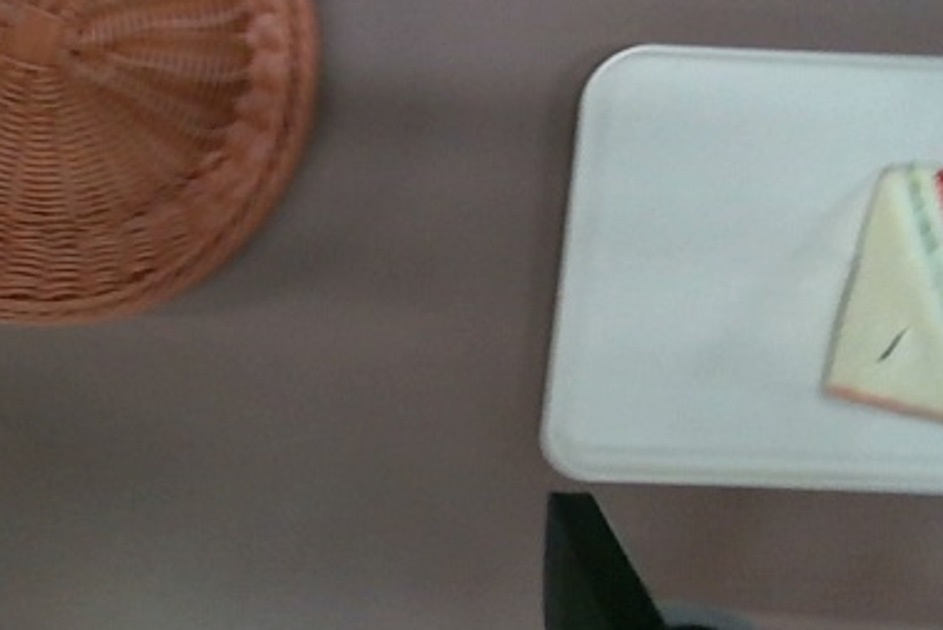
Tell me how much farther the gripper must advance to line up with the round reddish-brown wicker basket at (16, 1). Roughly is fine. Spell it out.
Thirty-six centimetres
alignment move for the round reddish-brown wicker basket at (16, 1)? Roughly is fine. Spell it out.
Sixteen centimetres left / ten centimetres up
